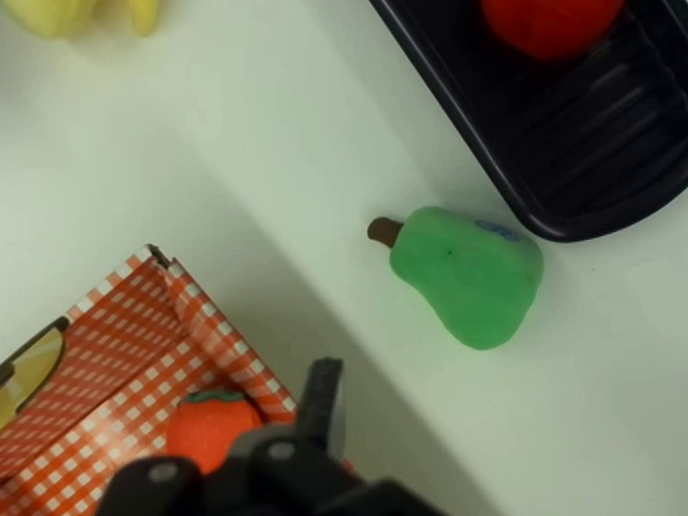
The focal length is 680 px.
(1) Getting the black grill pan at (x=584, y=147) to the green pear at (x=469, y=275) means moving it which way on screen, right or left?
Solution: left
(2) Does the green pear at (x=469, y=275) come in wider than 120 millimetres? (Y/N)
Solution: N
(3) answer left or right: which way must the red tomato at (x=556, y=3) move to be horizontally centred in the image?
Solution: left
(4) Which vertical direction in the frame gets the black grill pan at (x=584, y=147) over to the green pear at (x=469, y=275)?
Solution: down
